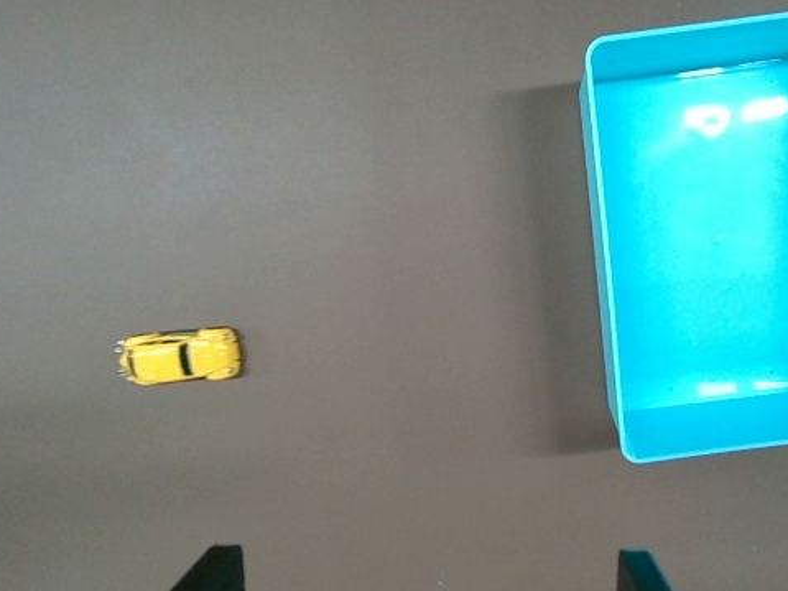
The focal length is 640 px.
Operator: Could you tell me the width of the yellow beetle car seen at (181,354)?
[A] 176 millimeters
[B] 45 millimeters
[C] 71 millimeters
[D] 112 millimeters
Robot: [B] 45 millimeters
